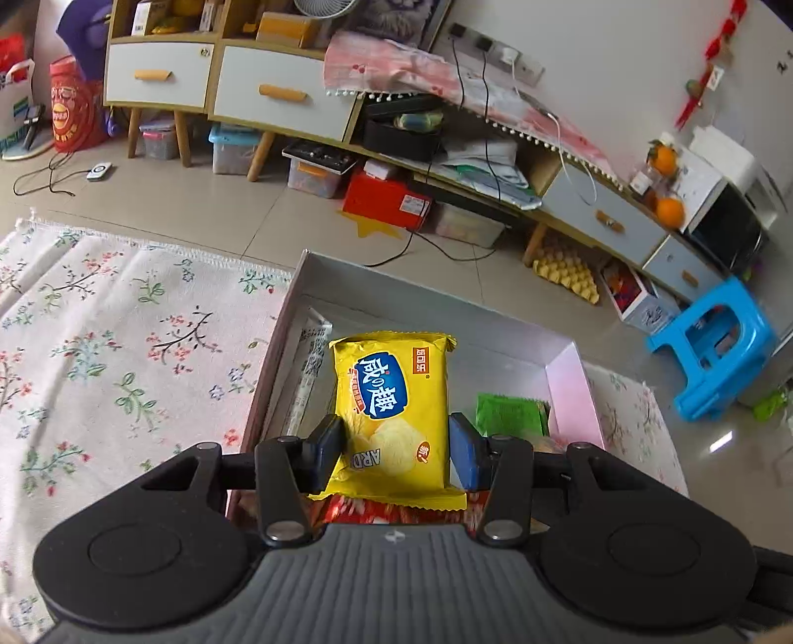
depth from camera for the white striped packet near <310, 377>
Report lengths in centimeters. Roughly is fine. Digits only. Answer: 20
depth from camera for the floral rug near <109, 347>
Report lengths in centimeters. Roughly is fine. Digits only. Answer: 19
depth from camera for the yellow biscuit packet near <392, 411>
Report lengths in centimeters. Roughly is fine. Digits only. Answer: 14
depth from camera for the green packet near <511, 414>
Report lengths in centimeters. Roughly is fine. Digits only. Answer: 23
depth from camera for the long low cabinet
Report lengths in centimeters. Roughly is fine. Digits only. Answer: 70
